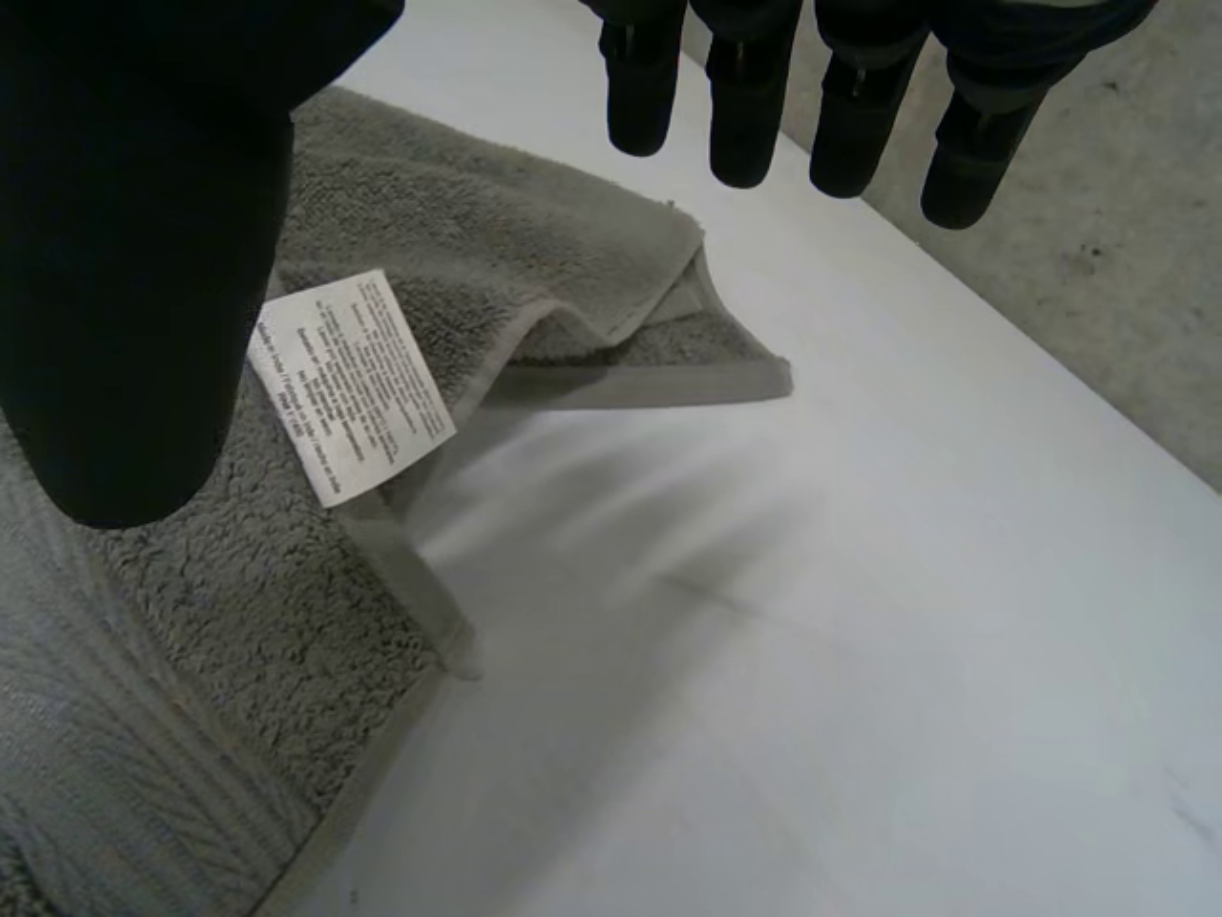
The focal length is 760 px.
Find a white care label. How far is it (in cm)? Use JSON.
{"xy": [340, 367], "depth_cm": 16.9}
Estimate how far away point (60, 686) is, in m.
0.13
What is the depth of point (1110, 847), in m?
0.26
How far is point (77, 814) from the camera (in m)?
0.12
